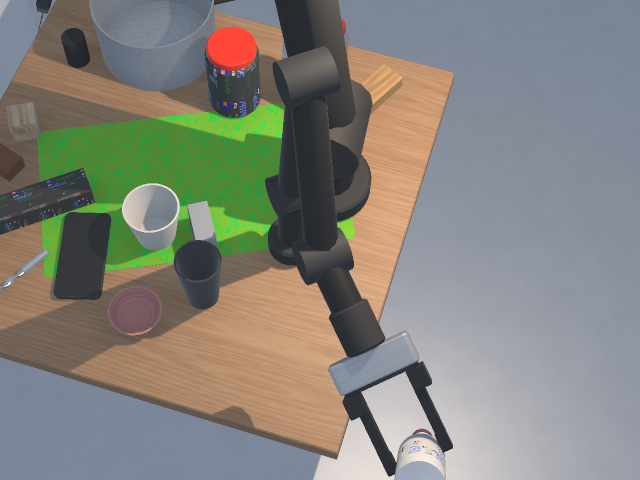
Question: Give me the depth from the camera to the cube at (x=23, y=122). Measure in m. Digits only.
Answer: 1.7

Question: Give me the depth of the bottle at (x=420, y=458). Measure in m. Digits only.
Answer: 1.3

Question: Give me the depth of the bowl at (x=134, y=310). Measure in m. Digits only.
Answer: 1.6

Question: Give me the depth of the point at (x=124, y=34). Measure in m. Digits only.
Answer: 1.9

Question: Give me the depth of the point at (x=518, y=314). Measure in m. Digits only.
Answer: 2.3

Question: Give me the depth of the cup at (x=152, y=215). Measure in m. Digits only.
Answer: 1.7

